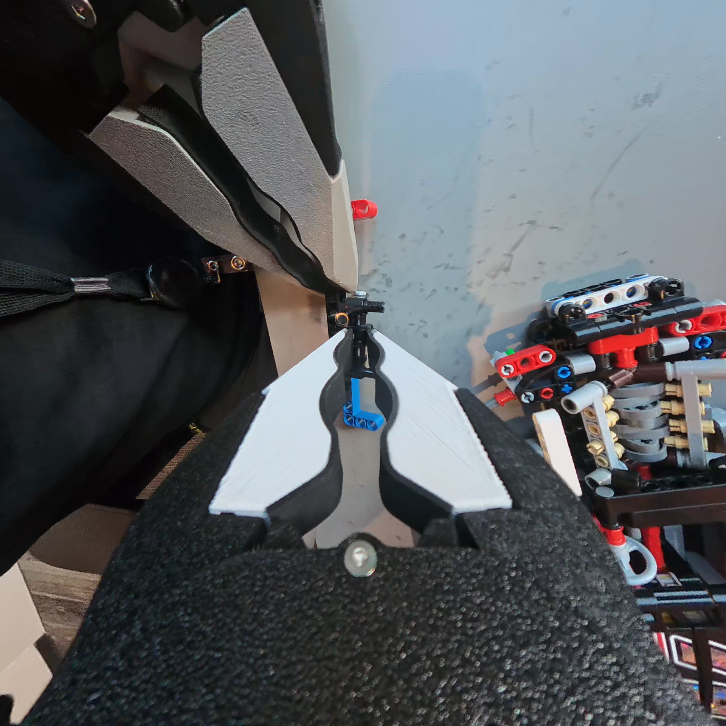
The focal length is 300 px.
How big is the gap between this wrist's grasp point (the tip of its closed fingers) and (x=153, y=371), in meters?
0.144

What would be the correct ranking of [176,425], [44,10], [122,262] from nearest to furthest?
[44,10], [122,262], [176,425]

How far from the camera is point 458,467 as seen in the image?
0.236 ft

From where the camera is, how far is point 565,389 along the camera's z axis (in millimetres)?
130

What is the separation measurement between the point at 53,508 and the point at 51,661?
285.6 cm

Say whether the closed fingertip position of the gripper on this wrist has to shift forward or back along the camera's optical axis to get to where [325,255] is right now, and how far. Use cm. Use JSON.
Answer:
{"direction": "back", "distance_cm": 2.9}

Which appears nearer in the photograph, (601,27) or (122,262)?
(601,27)

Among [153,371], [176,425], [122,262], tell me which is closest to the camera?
[122,262]

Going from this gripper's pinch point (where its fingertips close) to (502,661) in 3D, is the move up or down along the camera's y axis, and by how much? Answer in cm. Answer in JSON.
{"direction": "down", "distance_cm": 5.4}

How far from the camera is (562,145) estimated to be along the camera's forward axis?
0.425ft

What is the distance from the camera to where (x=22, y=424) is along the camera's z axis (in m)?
0.151

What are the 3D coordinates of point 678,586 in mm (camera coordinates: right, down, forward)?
(115, 82, 112)

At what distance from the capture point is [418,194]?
0.147 metres

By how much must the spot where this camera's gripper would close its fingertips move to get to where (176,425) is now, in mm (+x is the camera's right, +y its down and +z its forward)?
(-154, 66, 99)

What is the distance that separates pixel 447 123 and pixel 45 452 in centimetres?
26.0

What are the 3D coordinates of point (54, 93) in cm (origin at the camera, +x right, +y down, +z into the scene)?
(-8.3, -7.3, 8.2)

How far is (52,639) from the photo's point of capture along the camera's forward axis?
5.933ft

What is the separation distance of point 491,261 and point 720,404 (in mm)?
123

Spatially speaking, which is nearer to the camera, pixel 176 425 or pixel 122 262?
pixel 122 262

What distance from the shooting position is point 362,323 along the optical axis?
0.490 ft

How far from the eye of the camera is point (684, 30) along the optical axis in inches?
4.41

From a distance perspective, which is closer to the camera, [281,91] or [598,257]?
[281,91]

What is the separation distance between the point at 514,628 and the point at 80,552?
46.3cm

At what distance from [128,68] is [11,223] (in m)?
0.118

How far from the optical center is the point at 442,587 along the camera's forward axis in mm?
48

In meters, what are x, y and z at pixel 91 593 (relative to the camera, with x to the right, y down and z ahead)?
(-1.490, 1.264, 1.671)

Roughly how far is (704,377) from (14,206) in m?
0.307
